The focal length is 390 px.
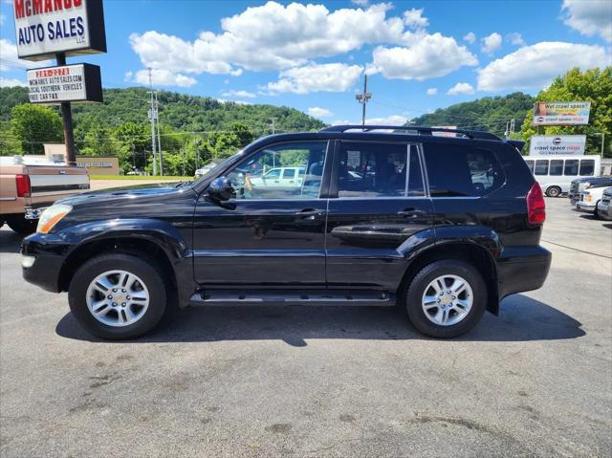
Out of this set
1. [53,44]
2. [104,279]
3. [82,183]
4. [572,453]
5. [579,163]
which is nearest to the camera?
[572,453]

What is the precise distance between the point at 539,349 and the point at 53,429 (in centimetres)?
387

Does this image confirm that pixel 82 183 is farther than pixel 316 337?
Yes

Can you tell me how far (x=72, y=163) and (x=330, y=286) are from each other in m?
12.5

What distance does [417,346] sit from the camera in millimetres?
3533

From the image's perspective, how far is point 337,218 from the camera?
3.48 metres

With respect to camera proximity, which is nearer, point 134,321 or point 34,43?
point 134,321

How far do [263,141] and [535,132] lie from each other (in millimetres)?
57712

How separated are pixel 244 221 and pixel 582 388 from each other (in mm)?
2967

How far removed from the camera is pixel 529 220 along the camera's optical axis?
3.62 meters

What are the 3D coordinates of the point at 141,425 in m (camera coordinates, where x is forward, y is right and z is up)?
(2.39, -1.02, -1.22)

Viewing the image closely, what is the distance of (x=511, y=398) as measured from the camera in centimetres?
276

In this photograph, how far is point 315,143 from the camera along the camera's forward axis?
143 inches

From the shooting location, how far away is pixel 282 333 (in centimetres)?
375

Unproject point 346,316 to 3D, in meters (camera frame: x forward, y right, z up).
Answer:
(4.22, 0.45, -0.95)

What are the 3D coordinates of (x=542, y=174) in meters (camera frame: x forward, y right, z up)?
(23.95, 14.71, 3.39)

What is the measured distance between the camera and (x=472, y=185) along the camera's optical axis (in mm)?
3643

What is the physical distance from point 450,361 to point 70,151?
48.0 ft

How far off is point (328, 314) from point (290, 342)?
827 millimetres

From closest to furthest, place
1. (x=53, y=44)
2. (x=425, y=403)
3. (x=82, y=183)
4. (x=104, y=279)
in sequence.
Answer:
(x=425, y=403), (x=104, y=279), (x=82, y=183), (x=53, y=44)

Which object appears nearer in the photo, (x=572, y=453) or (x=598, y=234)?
(x=572, y=453)

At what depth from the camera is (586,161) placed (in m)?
23.1

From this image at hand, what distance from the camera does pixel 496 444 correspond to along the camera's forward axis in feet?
7.50
